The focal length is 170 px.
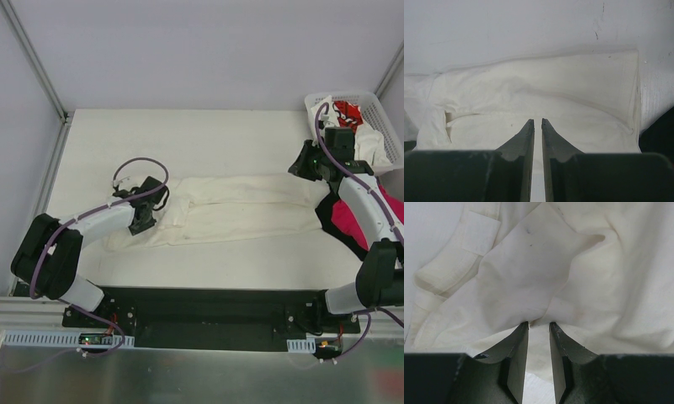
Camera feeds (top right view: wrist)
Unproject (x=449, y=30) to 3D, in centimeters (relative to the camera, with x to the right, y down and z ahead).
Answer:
(-21.5, -17.3, 38.7)

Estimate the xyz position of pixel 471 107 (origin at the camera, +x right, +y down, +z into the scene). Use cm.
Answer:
(-15.3, 1.0, 36.9)

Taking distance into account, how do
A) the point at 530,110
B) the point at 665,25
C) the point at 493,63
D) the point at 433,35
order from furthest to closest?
the point at 433,35 > the point at 493,63 > the point at 530,110 > the point at 665,25

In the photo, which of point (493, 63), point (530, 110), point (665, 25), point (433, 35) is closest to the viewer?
point (665, 25)

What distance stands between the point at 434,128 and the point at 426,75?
142mm

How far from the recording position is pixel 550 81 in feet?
0.965

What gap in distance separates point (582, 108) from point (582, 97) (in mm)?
19

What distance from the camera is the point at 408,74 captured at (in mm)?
454

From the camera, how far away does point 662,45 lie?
232 millimetres

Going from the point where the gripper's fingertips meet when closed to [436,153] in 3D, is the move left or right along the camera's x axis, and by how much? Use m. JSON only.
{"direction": "left", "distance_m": 0.020}

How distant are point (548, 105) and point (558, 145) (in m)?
0.207

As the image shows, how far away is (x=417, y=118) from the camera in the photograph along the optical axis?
0.435m

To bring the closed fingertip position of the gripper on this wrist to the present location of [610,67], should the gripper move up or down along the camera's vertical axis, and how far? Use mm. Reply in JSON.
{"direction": "up", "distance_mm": 72}

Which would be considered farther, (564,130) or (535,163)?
(535,163)

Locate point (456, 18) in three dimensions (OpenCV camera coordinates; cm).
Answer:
(-19.1, -19.5, 37.4)

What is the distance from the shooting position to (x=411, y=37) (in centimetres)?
44.2

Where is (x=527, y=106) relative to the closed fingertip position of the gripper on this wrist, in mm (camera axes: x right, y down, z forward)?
(-21, -10, 162)

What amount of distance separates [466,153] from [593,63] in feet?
0.845

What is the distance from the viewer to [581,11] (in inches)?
10.62

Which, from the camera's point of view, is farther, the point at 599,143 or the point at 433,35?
the point at 433,35

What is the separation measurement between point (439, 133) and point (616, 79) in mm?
422

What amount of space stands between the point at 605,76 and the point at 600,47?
0.049m

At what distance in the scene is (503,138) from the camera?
35.2cm

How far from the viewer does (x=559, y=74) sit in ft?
0.939

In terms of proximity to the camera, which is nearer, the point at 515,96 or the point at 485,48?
the point at 515,96

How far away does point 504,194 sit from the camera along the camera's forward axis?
0.180 ft

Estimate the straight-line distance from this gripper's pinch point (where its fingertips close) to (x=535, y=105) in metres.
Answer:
0.156
